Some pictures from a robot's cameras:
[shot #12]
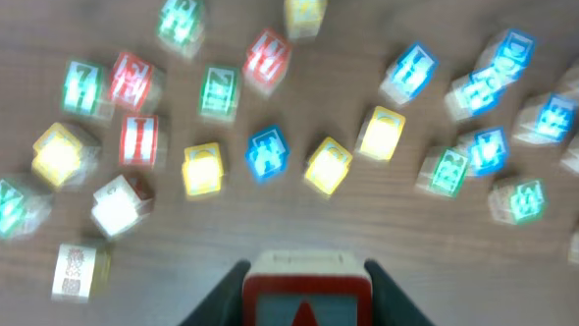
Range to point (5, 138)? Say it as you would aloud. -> three hundred three millimetres
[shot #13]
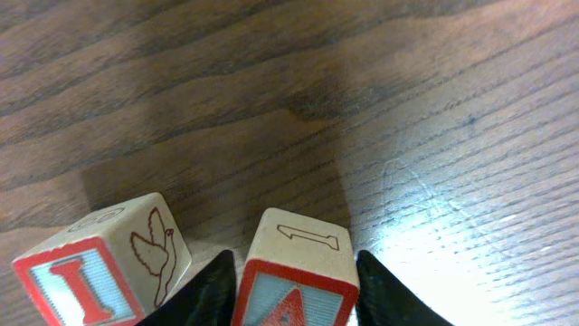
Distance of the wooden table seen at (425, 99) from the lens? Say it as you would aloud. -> eighty-eight millimetres
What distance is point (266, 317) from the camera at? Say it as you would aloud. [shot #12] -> seventy-one millimetres
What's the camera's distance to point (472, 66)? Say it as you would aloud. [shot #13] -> eighty-four millimetres
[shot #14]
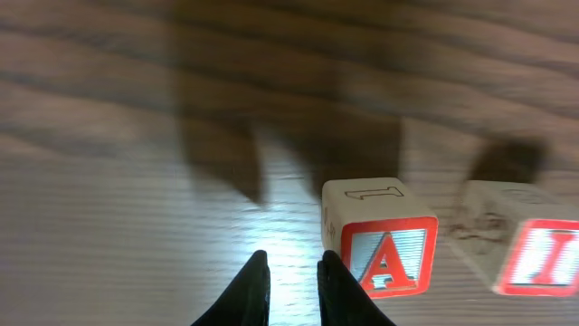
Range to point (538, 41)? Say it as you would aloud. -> one hundred two millimetres
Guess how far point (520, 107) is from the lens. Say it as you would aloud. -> one hundred nine millimetres
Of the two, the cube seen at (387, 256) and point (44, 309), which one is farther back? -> point (44, 309)
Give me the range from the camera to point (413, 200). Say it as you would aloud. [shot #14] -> ninety-six millimetres
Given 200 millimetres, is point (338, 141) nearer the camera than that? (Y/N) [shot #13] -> Y
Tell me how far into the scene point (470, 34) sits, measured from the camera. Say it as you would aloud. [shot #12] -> three hundred twenty millimetres
